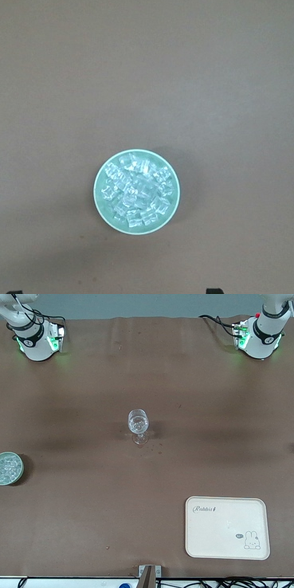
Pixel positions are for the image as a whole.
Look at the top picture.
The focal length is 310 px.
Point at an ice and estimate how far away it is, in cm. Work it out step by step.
Pixel: (137, 190)
Edge pixels: (125, 224), (146, 157)
Span in the image = sqrt((146 - 125)**2 + (224 - 157)**2) = 70 px
Physical span ~ 11.3 cm
Depth = focal length * physical span / span in the image = 310 * 11.3 / 70 = 50.0 cm
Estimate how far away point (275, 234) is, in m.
0.530
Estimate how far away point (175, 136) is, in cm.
52.3
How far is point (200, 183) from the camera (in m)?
0.528
